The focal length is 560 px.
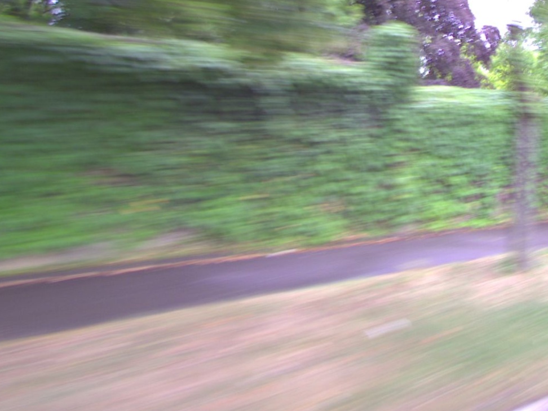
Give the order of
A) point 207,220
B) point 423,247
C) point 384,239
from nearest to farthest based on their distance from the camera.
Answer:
point 207,220 → point 423,247 → point 384,239

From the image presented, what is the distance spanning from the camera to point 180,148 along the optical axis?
7.11 meters

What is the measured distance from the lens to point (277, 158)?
7803mm

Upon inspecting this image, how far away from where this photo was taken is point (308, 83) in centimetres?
796

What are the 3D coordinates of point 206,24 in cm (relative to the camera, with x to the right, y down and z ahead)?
(-77, -202, 654)

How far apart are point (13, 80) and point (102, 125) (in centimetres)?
97

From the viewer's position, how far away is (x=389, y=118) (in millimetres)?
8942

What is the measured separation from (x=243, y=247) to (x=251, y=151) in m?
1.24

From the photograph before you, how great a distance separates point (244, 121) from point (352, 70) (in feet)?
6.51

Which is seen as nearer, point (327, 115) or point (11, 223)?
point (11, 223)

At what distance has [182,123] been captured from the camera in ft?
23.6

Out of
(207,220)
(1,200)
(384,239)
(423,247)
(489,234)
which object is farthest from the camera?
(489,234)

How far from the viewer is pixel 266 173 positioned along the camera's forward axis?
756 centimetres

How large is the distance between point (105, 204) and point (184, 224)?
990 millimetres

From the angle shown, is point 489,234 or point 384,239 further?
point 489,234

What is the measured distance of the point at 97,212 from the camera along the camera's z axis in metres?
6.73

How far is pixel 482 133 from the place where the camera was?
10248 mm

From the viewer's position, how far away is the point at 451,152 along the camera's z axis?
9.87 meters

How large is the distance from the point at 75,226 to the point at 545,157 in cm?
966

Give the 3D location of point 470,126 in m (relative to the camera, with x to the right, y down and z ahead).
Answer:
(3.68, -1.42, 10.05)

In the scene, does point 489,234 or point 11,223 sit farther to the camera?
point 489,234

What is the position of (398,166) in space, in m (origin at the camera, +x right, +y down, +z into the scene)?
(2.06, -0.61, 9.07)

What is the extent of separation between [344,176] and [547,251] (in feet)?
10.2
